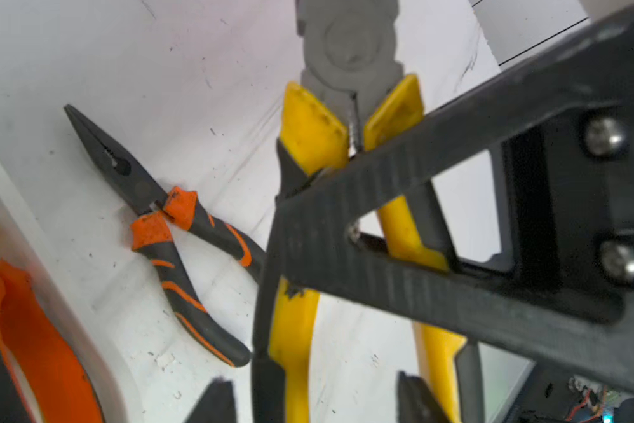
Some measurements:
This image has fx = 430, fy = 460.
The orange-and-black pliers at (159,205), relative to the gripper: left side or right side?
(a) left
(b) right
a
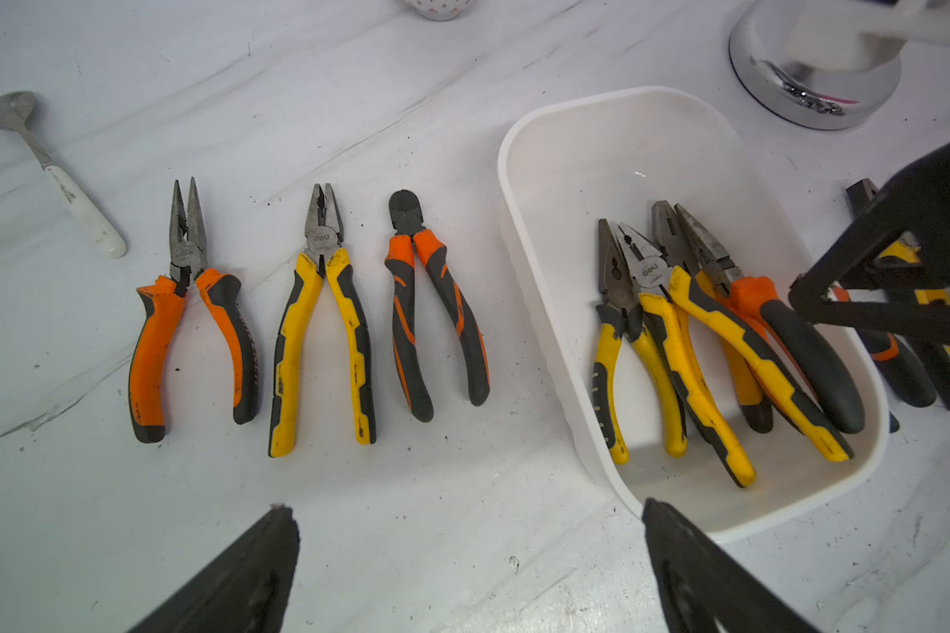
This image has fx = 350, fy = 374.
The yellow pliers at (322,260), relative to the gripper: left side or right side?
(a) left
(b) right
a
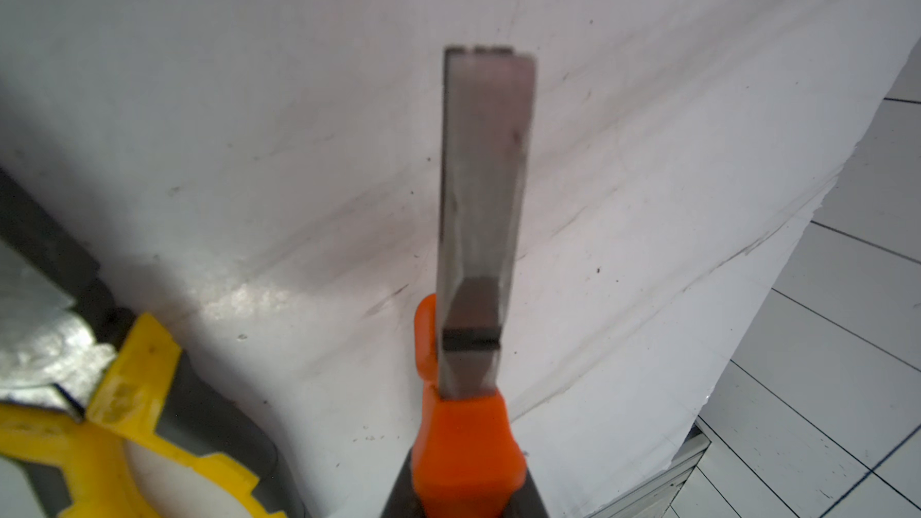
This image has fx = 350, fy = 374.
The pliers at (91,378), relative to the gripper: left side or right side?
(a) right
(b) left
b
